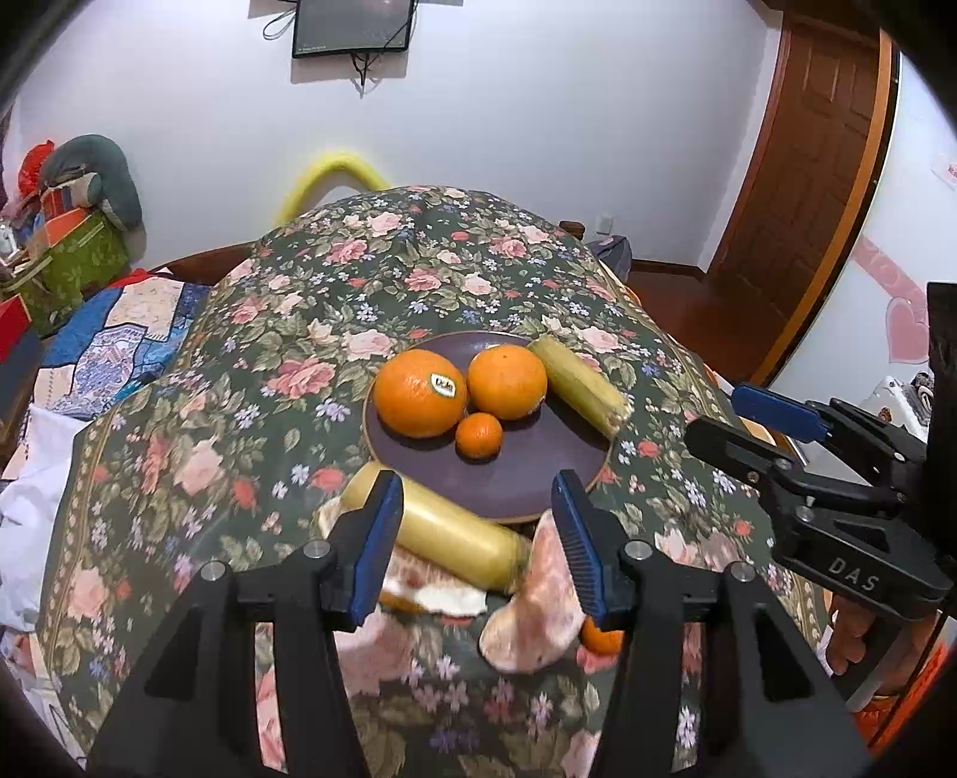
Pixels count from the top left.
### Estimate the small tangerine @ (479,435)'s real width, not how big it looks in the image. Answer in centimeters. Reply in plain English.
The breadth of the small tangerine @ (479,435) is about 3.4 cm.

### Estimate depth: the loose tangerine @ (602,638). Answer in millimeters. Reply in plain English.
Looking through the camera, the loose tangerine @ (602,638) is about 160 mm away.

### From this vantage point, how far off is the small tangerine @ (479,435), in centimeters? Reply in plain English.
The distance from the camera to the small tangerine @ (479,435) is 25.3 cm.

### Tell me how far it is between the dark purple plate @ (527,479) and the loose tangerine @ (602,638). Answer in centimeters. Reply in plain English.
The dark purple plate @ (527,479) and the loose tangerine @ (602,638) are 12.6 cm apart.

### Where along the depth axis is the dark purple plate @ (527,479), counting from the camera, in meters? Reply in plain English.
Relative to the camera, the dark purple plate @ (527,479) sits at a depth of 0.257 m.

